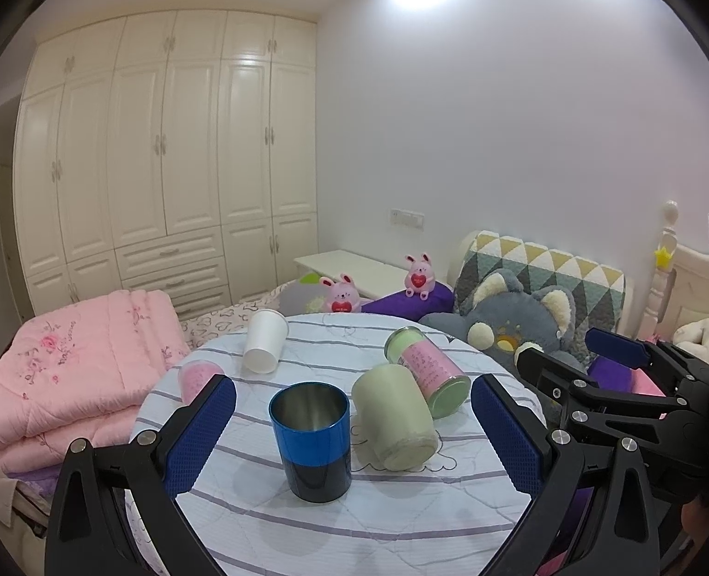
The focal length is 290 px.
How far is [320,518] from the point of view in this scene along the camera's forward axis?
7.78 inches

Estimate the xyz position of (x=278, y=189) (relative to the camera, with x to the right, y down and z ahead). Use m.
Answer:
(-0.566, -0.739, 1.990)

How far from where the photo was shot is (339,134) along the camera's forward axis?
70.66 inches

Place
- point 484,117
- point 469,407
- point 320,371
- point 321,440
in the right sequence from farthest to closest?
point 484,117 → point 320,371 → point 469,407 → point 321,440

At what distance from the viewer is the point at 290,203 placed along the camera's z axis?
6.831ft

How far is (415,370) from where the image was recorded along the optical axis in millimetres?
343

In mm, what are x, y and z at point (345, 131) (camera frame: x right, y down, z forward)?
(-63, -1069, 1746)

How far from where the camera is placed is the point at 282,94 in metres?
1.732

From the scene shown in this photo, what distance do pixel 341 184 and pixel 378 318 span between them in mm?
1560

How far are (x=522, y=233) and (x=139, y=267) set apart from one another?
2.179 meters

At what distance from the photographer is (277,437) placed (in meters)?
0.199

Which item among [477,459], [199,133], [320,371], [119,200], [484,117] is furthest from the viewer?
[199,133]

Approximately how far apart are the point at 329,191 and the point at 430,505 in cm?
207.4

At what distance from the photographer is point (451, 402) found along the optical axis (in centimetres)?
31.9

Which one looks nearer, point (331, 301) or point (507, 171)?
point (331, 301)

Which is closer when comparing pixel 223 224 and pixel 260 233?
pixel 223 224

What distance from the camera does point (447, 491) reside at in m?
0.221

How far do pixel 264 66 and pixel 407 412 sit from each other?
2.313 m

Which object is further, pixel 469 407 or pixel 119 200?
pixel 119 200

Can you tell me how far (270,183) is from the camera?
6.354 feet

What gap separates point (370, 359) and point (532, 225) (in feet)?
3.180

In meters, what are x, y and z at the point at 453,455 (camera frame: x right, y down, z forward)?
(0.111, 0.186, 0.265)

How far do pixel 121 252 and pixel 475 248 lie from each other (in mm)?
2023
